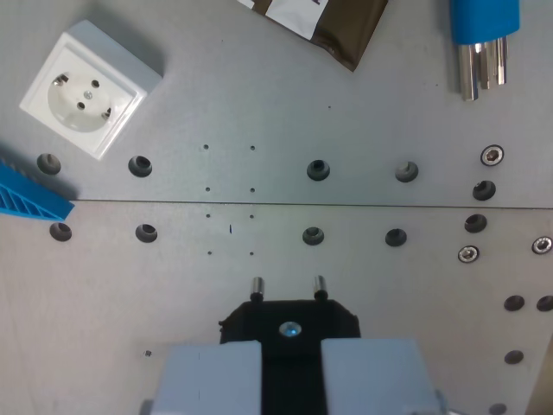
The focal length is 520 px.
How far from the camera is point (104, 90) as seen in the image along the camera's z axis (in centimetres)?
34.6

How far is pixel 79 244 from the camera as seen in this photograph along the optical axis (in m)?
0.439

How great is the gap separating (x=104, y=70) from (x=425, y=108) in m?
0.227

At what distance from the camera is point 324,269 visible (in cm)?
45.7

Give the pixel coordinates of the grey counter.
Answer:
(371, 130)

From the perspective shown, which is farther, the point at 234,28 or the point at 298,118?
the point at 298,118

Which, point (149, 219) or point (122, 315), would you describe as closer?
point (149, 219)

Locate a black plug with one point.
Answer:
(289, 322)

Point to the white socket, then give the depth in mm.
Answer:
[86, 88], 346 mm

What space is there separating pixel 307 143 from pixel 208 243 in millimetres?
119

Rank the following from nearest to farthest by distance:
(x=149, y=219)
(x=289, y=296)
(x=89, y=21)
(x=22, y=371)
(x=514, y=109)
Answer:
1. (x=89, y=21)
2. (x=514, y=109)
3. (x=149, y=219)
4. (x=289, y=296)
5. (x=22, y=371)

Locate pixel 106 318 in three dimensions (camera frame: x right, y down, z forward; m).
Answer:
(-0.154, 0.090, 0.475)

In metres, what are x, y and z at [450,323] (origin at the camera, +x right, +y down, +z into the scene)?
(0.160, 0.098, 0.489)

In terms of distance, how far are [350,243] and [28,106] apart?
0.263 m

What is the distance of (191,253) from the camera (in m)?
0.446

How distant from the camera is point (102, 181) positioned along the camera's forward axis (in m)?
0.414

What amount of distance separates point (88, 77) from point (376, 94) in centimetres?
20.0

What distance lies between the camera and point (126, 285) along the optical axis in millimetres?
459

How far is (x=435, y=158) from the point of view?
1.354 ft

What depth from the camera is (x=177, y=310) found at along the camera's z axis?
47.4 centimetres
